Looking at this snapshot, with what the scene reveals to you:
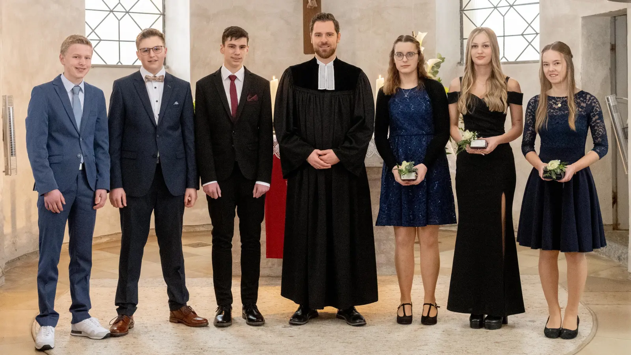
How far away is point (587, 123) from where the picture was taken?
150 inches

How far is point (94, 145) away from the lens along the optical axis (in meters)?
3.93

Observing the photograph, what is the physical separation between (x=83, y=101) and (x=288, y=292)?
1799 mm

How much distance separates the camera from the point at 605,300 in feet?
15.9

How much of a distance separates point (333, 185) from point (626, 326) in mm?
2152

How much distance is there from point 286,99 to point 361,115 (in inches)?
20.1

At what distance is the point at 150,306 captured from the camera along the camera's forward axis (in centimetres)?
475

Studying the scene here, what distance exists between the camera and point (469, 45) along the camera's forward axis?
400 centimetres

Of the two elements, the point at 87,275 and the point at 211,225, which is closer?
the point at 87,275

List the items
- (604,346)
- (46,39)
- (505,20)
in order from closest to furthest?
1. (604,346)
2. (46,39)
3. (505,20)

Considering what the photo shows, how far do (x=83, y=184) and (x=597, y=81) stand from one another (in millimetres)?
5625

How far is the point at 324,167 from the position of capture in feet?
13.4

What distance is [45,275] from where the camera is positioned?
379 cm

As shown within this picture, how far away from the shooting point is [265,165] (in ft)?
13.6

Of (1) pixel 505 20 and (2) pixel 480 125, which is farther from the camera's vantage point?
(1) pixel 505 20

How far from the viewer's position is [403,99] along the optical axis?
13.6 feet

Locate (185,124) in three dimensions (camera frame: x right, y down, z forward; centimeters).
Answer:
(-85, -35, 412)

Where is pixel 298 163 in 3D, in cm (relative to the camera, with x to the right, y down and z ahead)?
(-11, -9, 414)

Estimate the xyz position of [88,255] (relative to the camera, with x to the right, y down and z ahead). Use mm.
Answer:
(-1410, 487, 3924)

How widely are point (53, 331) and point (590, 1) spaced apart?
6.24 m

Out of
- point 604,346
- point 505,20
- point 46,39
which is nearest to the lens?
point 604,346

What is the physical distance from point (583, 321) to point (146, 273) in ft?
12.6
